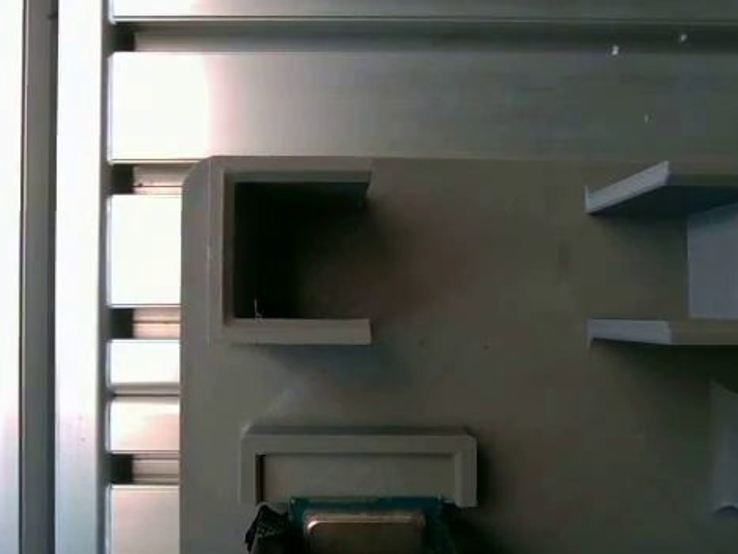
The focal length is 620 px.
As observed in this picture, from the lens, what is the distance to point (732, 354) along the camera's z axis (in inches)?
6.73

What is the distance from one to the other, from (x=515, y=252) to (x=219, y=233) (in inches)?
3.22

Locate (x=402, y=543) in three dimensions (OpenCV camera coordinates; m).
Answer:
(0.008, 0.061, 0.141)

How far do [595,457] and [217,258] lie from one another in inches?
4.44

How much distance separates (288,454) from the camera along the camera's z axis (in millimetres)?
152

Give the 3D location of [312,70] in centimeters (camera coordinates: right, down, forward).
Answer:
(-1.6, -5.7, 17.3)

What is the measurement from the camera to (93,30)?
6.69 inches

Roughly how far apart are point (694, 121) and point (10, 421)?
8.16 inches

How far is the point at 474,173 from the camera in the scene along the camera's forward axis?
169mm

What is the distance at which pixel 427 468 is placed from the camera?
154mm

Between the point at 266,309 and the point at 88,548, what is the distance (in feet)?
0.272

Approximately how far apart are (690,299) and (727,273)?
17 mm

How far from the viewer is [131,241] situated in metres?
0.168

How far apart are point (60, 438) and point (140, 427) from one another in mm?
22

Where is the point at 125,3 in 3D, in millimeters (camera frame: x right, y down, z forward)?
(-68, -76, 171)

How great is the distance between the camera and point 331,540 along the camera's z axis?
13.9cm

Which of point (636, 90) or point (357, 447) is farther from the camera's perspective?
point (636, 90)

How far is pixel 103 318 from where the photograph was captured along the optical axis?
0.167 m

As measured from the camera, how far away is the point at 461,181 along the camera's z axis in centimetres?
16.9

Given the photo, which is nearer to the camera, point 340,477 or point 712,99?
point 340,477
